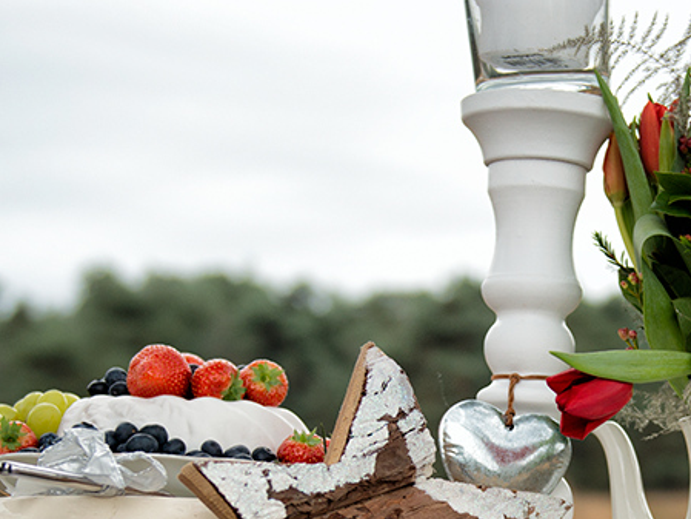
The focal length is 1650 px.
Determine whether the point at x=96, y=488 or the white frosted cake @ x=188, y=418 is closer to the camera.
the point at x=96, y=488

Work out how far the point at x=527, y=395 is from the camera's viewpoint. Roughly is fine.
956 mm

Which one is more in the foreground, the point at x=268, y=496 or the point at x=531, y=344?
the point at x=268, y=496

